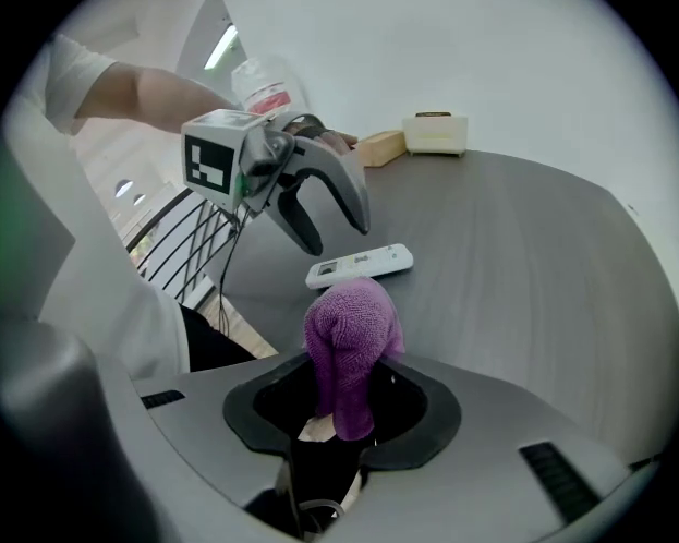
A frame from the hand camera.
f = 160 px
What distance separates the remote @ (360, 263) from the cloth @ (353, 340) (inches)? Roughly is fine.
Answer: Roughly 6 inches.
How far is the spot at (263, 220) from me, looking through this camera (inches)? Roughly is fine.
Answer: Around 18 inches.
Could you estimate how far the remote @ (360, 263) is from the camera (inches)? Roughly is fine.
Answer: 8 inches.
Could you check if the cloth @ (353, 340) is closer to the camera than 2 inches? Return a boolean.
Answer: False
